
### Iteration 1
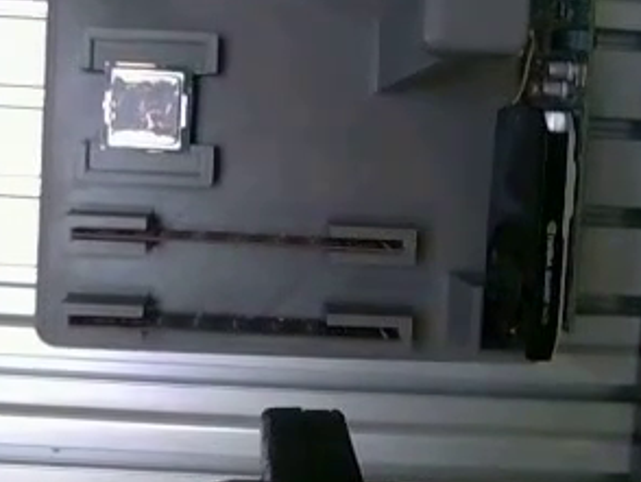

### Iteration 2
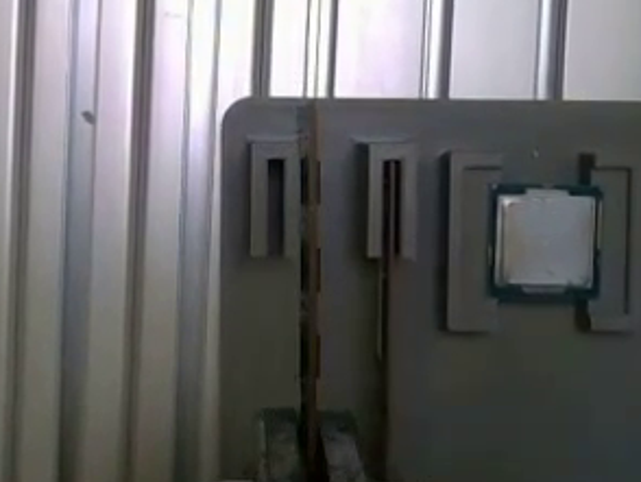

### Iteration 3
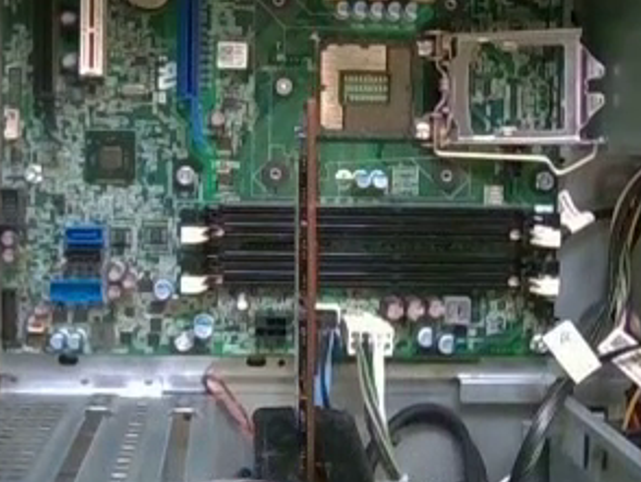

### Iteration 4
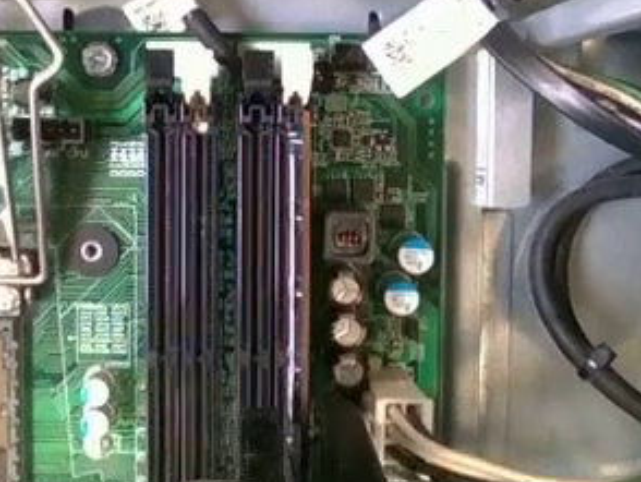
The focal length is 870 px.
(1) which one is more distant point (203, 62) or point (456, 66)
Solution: Point (456, 66).
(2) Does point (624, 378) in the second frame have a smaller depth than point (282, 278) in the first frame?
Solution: Yes.
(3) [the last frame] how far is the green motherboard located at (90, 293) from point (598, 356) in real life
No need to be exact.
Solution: 12 cm.
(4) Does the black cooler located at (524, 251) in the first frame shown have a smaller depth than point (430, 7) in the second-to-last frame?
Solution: Yes.
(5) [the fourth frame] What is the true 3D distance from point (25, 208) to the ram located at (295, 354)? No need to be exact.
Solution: 7 cm.
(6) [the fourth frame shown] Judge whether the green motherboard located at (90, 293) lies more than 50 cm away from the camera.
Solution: No.
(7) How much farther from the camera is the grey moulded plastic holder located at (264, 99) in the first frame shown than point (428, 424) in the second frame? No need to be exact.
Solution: 7 cm.
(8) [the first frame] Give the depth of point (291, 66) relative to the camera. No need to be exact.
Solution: 37 cm.
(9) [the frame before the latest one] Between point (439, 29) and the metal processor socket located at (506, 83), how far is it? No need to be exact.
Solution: 4 cm.
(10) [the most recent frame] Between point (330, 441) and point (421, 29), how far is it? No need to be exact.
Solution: 8 cm.
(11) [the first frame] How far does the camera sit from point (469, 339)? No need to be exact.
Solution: 37 cm.
